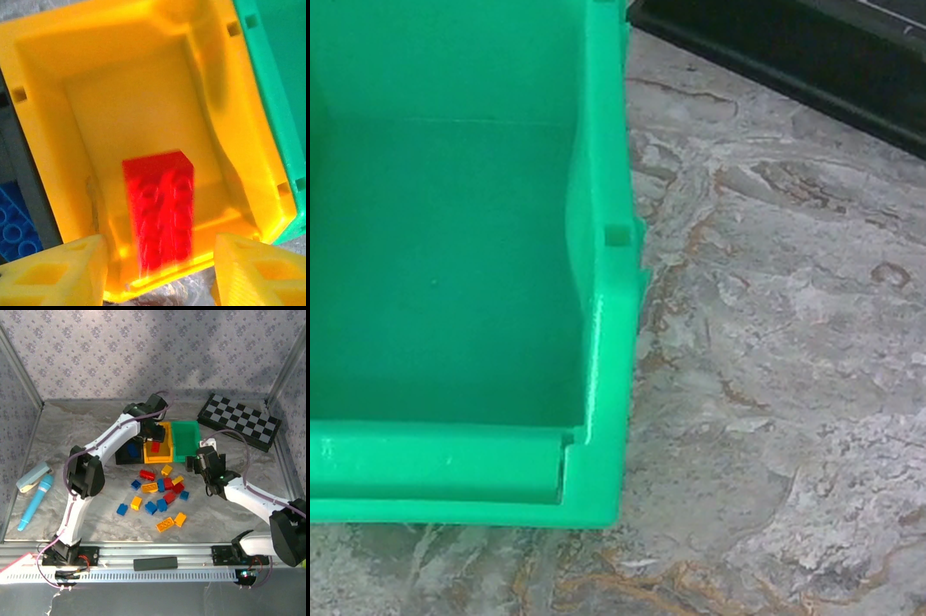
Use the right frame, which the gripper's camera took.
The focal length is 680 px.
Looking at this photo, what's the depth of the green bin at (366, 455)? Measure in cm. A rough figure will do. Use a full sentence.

The camera is separated from the green bin at (366, 455) by 17 centimeters.

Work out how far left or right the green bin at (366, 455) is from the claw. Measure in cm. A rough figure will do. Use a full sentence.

The off-center distance of the green bin at (366, 455) from the gripper centerline is 6 centimeters to the left.

